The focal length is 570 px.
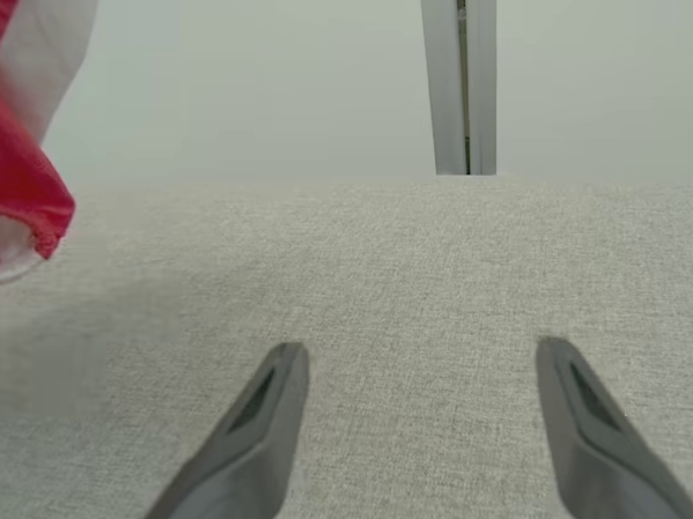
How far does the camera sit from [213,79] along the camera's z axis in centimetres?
75.2

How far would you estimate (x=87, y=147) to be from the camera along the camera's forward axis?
884 mm

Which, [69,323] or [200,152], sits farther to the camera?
[200,152]

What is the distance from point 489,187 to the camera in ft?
1.189

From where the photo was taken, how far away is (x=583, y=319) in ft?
0.738

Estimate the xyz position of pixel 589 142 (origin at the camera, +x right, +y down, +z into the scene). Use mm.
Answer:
(274, -132, 633)

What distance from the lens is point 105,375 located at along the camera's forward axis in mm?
248

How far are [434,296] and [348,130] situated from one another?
0.503 meters

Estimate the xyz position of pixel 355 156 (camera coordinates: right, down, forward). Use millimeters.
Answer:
(14, -130, 739)

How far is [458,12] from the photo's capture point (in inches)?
24.34

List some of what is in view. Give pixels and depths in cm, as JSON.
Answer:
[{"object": "bare table", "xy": [413, 281], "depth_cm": 26.7}]

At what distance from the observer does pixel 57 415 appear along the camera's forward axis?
0.232m

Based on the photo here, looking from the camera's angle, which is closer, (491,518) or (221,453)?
(221,453)

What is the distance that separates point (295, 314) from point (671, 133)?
0.529 meters

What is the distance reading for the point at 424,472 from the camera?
17.6cm

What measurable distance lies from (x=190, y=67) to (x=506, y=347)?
0.655 meters

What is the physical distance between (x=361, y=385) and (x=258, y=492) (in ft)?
0.443

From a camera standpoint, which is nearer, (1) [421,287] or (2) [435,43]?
(1) [421,287]
